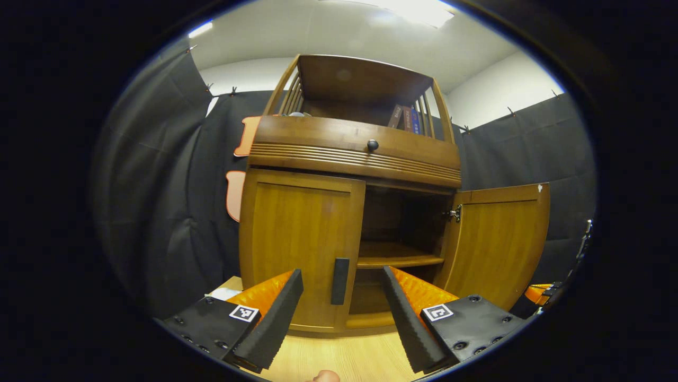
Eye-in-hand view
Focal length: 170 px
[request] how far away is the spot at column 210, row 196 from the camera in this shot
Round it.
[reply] It's about 81 centimeters away.
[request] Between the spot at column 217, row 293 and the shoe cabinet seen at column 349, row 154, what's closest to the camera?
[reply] That would be the shoe cabinet seen at column 349, row 154.
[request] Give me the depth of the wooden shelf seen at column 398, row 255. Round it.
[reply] Depth: 43 centimeters.
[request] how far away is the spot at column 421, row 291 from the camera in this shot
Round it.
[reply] The camera is 9 centimeters from the spot at column 421, row 291.
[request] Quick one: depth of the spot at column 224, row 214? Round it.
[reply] 82 centimeters, roughly.
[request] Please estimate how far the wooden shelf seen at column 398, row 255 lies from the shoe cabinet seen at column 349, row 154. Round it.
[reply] I'd say 34 centimeters.
